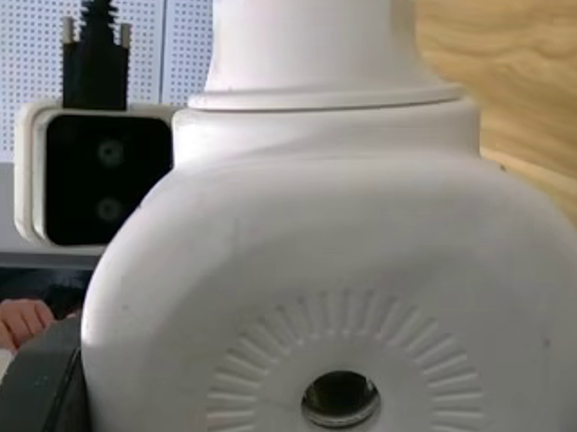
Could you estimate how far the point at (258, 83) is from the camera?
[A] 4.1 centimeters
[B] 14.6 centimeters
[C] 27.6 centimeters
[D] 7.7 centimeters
[D]
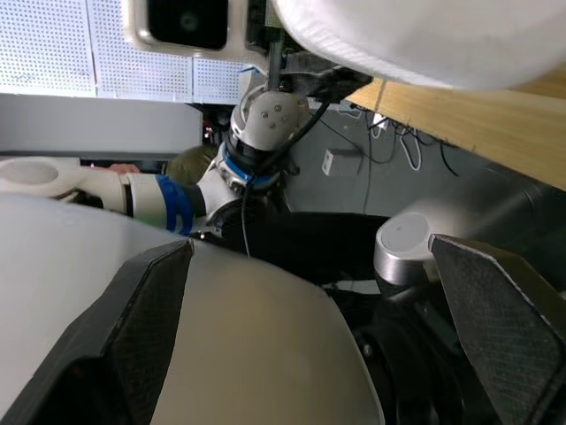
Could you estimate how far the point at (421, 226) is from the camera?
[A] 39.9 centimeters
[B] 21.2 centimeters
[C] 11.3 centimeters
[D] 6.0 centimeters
[A]
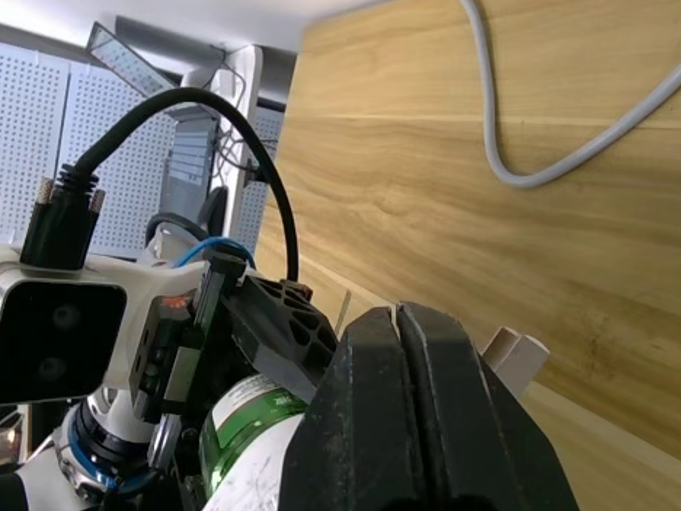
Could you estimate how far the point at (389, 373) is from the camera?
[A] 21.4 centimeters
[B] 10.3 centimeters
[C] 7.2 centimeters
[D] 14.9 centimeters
[C]
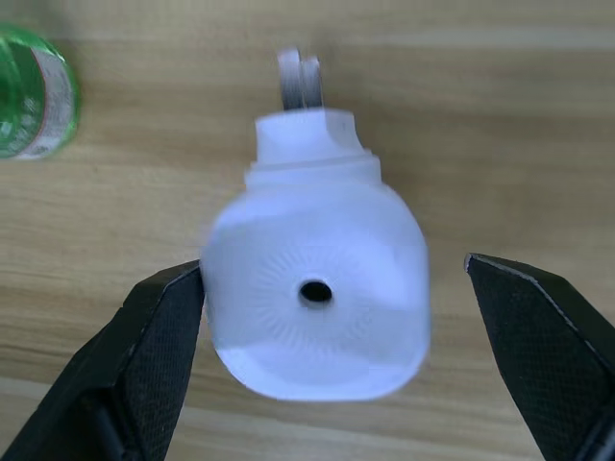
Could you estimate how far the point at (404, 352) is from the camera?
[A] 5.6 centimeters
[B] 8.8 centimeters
[B]
